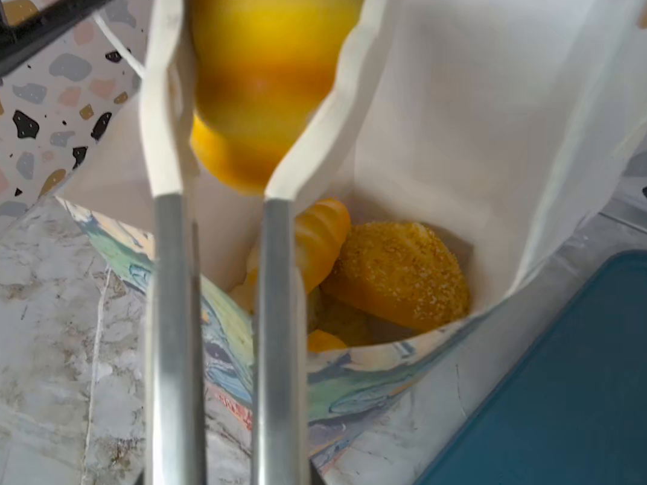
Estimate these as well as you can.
The depth of the golden striped toy croissant at 270,27 is 98 mm.
The camera is separated from the round speckled loaf at 399,275 by 289 mm.
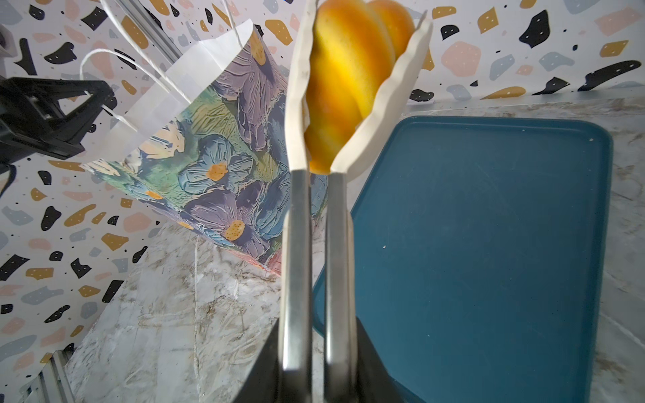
The depth of the blue tray at 489,244 is 271 mm.
The camera is separated from the striped croissant at 348,80 by 100 mm.
